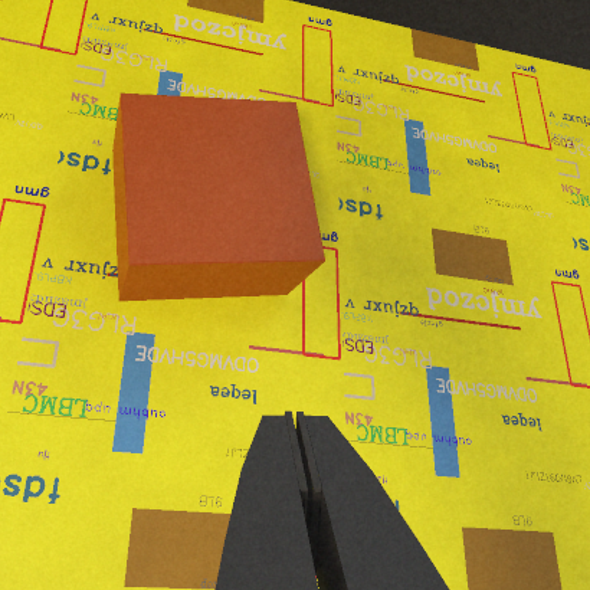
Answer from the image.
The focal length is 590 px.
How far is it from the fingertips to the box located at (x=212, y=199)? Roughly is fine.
approximately 25 cm
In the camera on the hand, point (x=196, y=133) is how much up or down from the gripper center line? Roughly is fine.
up: 3 cm
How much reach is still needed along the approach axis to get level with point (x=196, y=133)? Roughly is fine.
approximately 27 cm
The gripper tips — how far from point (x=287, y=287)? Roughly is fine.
approximately 29 cm
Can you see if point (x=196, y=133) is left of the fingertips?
yes
